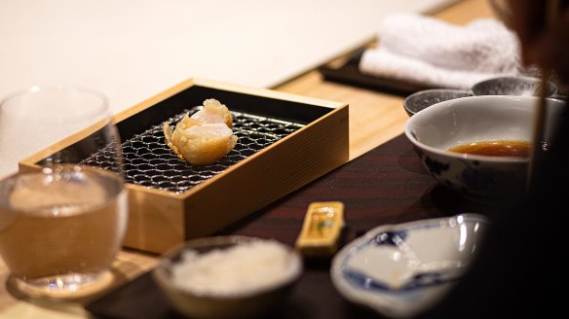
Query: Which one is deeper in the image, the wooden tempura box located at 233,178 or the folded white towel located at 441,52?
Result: The folded white towel
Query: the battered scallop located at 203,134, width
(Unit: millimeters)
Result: About 48 mm
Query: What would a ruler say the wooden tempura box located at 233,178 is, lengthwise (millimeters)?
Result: About 234 mm
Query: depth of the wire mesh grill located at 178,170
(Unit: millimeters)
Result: About 1067 mm
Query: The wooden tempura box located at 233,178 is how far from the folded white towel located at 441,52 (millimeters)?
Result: About 389 mm
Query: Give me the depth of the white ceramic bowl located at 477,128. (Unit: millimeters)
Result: About 1092 mm
